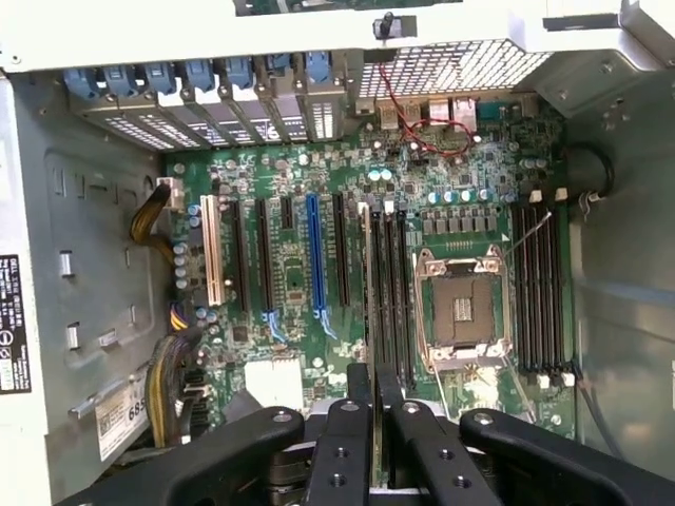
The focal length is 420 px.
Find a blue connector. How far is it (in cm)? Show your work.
Location: (312, 200)
Opposite edges: (307, 195), (326, 333)
Size in pixels = √((326 − 307)² + (333 − 195)²) = 139 px
Real size ≈ 10.8 cm
Distance from the camera = focal length × real size / size in pixels = 420 × 10.8 / 139 = 32.6 cm
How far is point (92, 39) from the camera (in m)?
0.177
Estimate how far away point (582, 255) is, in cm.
32.7
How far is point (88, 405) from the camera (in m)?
0.218
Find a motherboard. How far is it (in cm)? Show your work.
Location: (275, 253)
Opposite edges: (176, 286), (568, 265)
Size in pixels = √((568 − 176)² + (286 − 265)²) = 393 px
Real size ≈ 31.7 cm
Distance from the camera = focal length × real size / size in pixels = 420 × 31.7 / 393 = 33.9 cm
